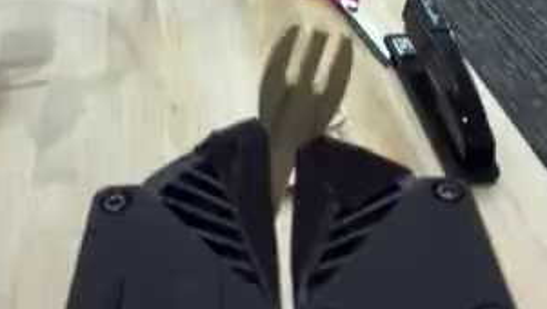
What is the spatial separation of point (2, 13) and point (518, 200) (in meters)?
0.471

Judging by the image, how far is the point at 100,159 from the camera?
18.46 inches

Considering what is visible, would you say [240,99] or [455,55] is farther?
[240,99]

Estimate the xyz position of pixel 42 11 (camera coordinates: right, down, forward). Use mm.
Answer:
(-216, -133, 611)

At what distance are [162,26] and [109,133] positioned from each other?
15.2cm

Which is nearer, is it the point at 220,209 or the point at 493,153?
the point at 220,209

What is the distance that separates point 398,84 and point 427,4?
2.74 inches

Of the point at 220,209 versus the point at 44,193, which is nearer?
the point at 220,209

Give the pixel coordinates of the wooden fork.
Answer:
(306, 97)

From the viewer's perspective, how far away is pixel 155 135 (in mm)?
489

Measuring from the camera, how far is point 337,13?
63.0 centimetres

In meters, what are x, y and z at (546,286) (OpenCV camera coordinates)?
(0.162, 0.078, 0.406)

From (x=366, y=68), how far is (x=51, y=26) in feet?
0.932

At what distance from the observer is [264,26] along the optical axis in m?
0.607

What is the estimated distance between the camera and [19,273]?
395 mm

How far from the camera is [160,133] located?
1.610 feet

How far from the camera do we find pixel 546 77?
77.02 inches

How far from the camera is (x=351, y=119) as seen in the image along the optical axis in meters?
0.512
